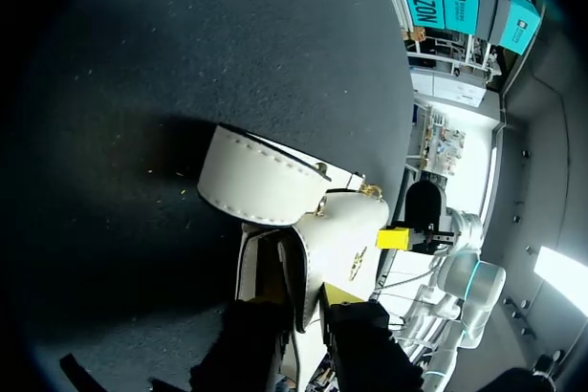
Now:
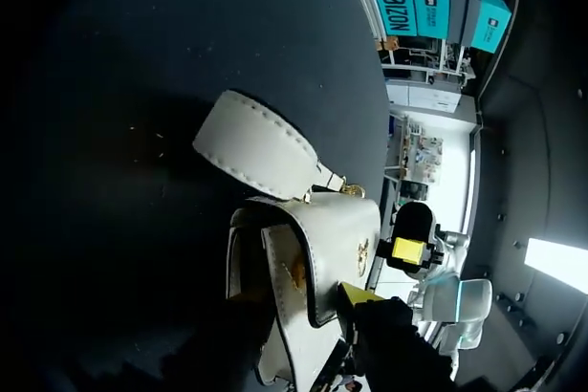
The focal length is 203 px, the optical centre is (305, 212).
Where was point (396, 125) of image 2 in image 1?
[419, 114]
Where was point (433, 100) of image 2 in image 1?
[458, 93]
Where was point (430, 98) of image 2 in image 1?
[455, 90]
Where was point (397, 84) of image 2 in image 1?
[422, 73]
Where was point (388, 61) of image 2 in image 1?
[414, 50]
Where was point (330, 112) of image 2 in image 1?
[353, 114]
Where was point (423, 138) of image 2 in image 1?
[445, 129]
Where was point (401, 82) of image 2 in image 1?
[425, 72]
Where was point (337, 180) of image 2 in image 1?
[357, 179]
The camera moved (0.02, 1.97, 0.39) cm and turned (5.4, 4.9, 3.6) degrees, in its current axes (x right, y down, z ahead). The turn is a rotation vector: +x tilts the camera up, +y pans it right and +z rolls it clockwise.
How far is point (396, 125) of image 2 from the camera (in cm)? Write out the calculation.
Match in image 1: (419, 114)
Lens distortion: too large to triangulate
Depth ~ 422.1 cm
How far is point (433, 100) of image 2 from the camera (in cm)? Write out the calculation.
Match in image 1: (458, 93)
Lens distortion: too large to triangulate
Depth ~ 325.8 cm
